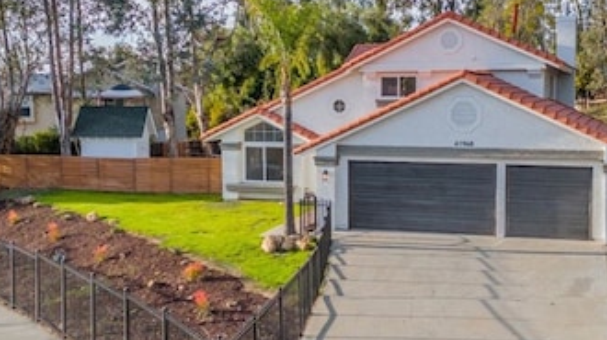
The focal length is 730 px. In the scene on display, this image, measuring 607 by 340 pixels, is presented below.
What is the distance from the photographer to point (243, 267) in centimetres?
1646

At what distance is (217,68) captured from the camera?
1469 inches

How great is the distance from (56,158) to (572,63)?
20.9 meters

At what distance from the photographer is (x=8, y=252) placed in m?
16.6

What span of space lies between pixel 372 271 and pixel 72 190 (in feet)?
57.6

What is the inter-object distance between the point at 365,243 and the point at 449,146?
3614mm

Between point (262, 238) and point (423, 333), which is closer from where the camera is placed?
point (423, 333)

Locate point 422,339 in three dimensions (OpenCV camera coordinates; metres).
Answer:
(2.01, 2.85, 12.34)

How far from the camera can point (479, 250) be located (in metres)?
18.1

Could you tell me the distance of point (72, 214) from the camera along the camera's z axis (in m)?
24.5

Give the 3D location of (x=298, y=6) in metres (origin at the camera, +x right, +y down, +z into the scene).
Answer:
(-0.10, -4.07, 18.15)

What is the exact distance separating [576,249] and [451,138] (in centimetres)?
439

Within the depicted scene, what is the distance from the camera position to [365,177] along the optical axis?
20.8m

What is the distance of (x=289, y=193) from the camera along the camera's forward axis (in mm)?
18051

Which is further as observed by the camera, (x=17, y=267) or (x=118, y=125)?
(x=118, y=125)

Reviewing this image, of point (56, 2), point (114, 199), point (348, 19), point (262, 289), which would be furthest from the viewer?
point (348, 19)

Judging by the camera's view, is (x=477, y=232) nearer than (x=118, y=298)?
No

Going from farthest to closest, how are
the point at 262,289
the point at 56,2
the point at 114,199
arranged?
the point at 56,2
the point at 114,199
the point at 262,289

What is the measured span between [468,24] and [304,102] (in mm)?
6544

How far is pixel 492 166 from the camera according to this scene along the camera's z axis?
1962 cm

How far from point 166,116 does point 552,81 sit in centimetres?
1850

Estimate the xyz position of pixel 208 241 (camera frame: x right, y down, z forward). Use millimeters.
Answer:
(-2388, 1822, 18995)

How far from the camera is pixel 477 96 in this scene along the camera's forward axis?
1951cm
